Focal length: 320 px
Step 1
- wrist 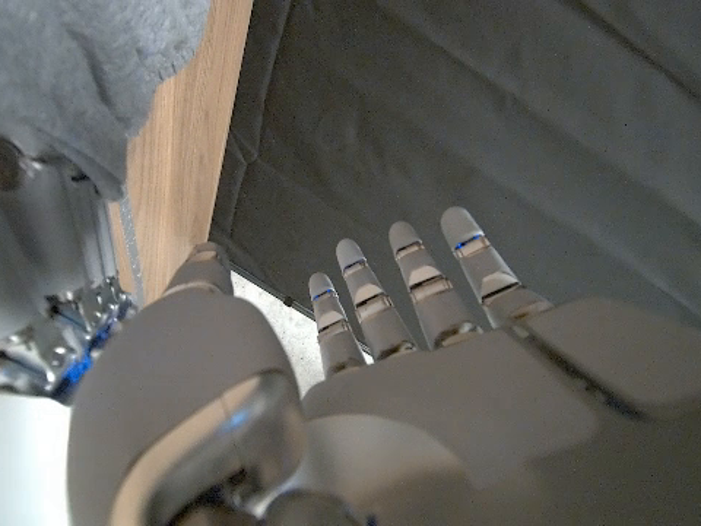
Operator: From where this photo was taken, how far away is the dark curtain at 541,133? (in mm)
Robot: 428mm
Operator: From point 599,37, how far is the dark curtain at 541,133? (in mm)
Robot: 92mm
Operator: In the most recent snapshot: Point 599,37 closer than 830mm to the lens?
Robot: yes
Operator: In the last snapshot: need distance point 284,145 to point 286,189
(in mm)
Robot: 88mm
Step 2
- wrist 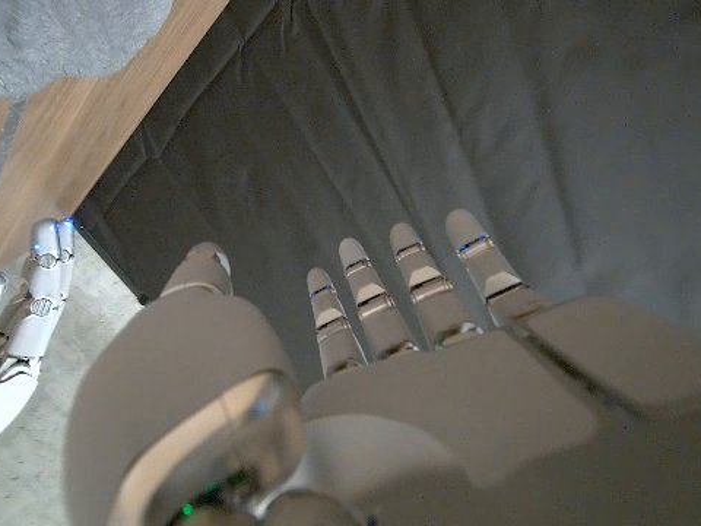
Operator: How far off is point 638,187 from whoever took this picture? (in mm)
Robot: 458mm
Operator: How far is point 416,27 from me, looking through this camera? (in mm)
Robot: 428mm
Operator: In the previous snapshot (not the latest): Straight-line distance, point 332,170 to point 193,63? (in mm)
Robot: 255mm
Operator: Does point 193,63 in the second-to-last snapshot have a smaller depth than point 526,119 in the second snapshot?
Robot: yes
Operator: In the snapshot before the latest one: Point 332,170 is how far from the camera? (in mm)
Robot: 554mm
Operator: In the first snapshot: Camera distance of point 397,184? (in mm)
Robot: 535mm
